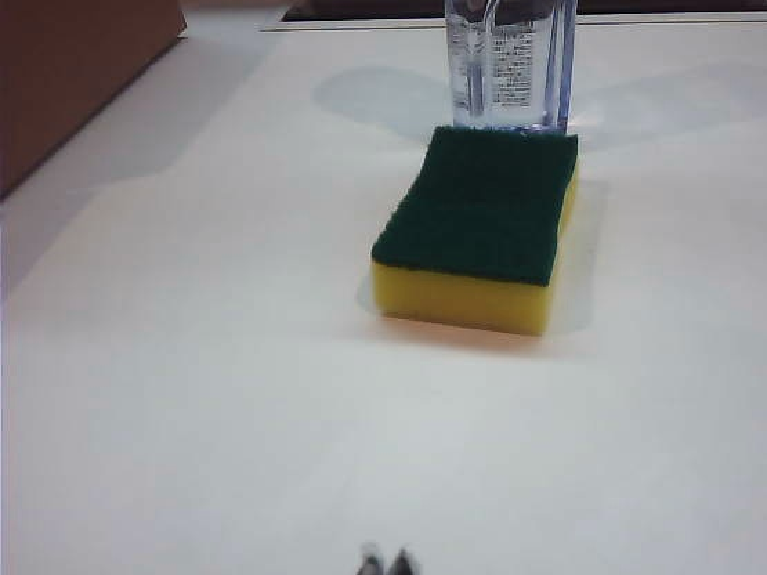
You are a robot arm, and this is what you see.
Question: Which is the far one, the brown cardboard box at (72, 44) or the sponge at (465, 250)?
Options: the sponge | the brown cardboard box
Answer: the brown cardboard box

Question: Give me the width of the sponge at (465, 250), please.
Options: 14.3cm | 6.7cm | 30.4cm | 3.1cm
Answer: 6.7cm

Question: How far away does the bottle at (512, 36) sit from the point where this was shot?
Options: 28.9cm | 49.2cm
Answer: 28.9cm

